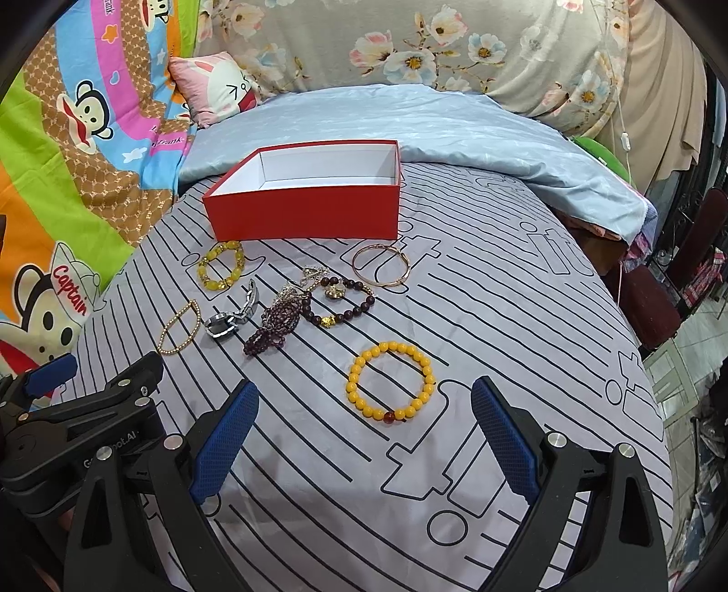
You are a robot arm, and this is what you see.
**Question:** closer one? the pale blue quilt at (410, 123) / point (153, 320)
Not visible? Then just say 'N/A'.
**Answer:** Point (153, 320)

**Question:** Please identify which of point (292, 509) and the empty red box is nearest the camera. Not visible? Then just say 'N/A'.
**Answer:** Point (292, 509)

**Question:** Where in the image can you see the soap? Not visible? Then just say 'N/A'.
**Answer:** N/A

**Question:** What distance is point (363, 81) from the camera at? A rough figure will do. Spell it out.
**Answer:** Ninety-two centimetres

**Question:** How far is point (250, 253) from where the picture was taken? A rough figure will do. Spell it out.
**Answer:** Thirty centimetres

